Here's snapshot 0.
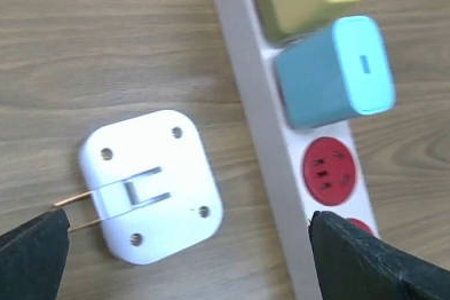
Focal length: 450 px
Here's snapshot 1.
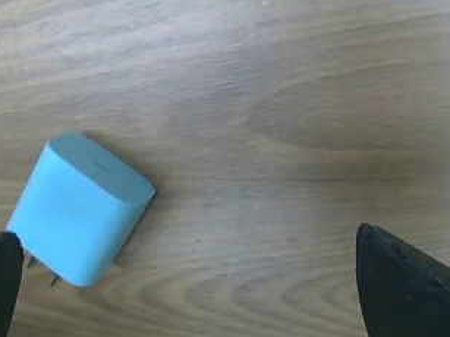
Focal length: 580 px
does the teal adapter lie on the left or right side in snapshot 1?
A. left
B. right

A

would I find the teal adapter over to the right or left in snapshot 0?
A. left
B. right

B

